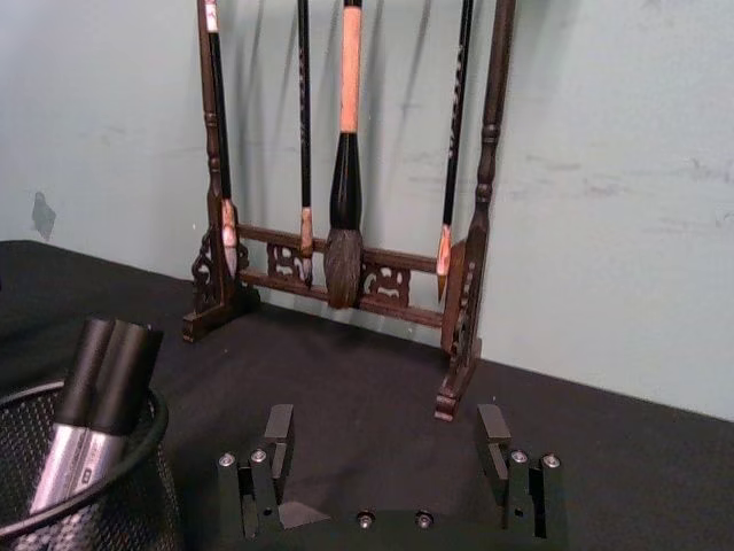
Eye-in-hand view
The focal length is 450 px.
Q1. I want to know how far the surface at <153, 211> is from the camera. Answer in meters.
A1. 0.58 m

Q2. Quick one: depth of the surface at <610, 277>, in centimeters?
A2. 34 cm

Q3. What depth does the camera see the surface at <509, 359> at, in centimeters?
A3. 40 cm

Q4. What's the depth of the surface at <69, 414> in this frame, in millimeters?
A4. 181 mm

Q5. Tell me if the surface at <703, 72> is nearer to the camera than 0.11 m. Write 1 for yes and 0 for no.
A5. 0

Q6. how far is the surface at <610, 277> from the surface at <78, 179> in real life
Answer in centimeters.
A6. 68 cm

